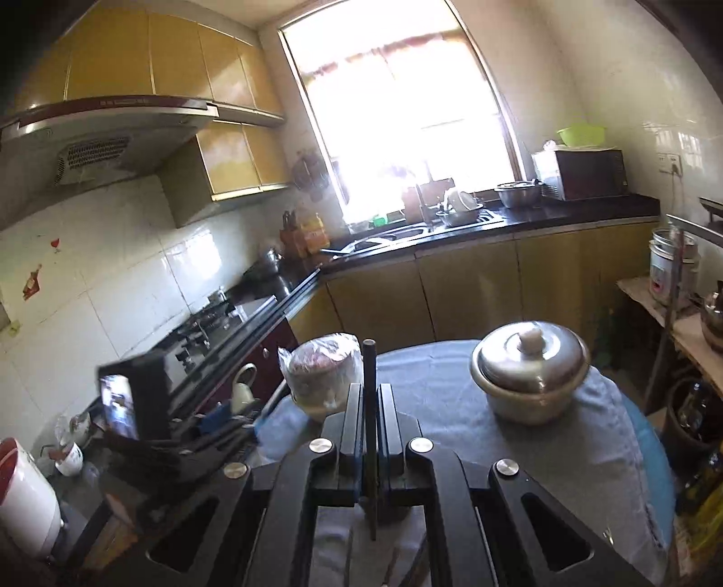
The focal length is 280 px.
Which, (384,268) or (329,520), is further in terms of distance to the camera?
(384,268)

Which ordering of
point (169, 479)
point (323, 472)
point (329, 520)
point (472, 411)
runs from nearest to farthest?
point (323, 472) → point (169, 479) → point (329, 520) → point (472, 411)

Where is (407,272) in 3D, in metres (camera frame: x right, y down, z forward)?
(0.175, -0.192, 1.151)

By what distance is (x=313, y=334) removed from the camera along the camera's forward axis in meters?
1.098

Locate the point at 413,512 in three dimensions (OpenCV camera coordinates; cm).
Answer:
(7.1, 29.3, 33.8)

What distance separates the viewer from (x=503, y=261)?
1020mm

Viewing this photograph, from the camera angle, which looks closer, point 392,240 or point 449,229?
point 449,229

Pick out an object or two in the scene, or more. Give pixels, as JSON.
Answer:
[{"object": "range hood", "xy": [104, 135]}, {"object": "thin dark chopstick", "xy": [370, 361]}]

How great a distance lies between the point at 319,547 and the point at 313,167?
71.06 inches

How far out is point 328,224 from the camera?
1.707 metres

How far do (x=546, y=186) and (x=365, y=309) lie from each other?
1.162m

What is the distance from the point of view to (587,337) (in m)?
1.052

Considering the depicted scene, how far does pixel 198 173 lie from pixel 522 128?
1.689 m

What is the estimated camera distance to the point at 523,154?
1197mm

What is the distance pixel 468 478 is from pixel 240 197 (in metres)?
1.448

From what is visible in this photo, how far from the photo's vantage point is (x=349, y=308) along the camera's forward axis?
129.0cm

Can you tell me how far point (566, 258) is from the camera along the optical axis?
3.032 ft

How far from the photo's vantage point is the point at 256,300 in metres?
1.046
